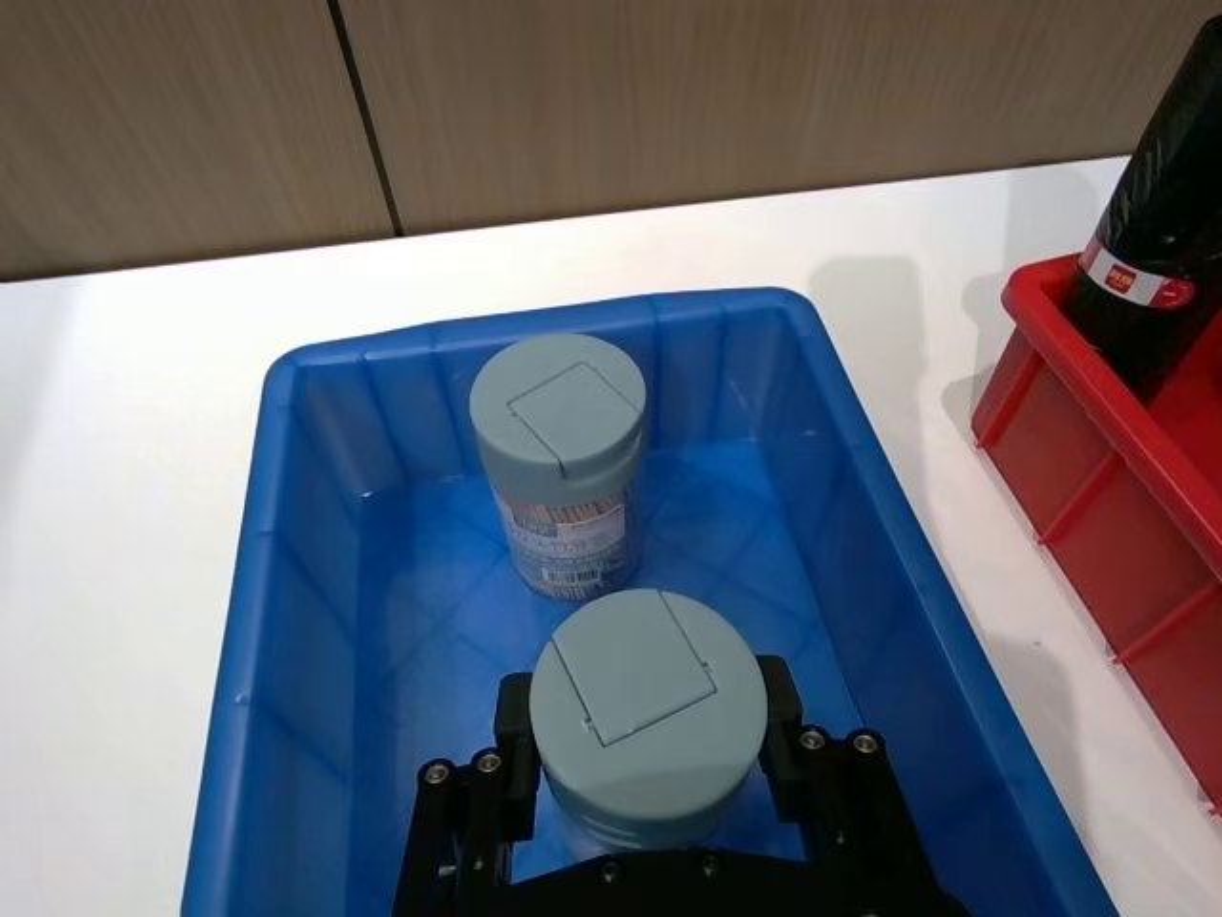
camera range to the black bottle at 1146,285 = 221 mm
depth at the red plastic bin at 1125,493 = 230 mm
